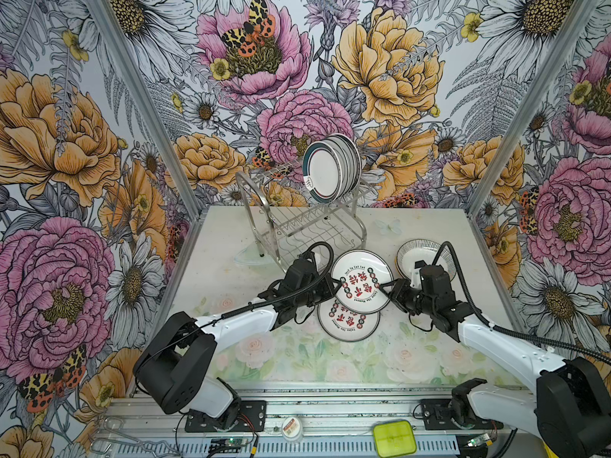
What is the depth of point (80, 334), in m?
0.683
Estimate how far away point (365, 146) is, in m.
1.047
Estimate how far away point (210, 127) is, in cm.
98.6
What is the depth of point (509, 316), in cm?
95.9
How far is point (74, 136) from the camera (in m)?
0.659
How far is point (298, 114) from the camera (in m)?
0.955
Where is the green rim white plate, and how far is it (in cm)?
(326, 173), 80.9 cm
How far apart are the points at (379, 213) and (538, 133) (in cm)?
59.4
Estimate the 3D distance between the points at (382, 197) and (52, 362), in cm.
112.0
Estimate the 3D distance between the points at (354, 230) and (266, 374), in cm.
54.5
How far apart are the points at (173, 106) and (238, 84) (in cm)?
22.8
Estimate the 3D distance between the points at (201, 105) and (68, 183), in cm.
45.1
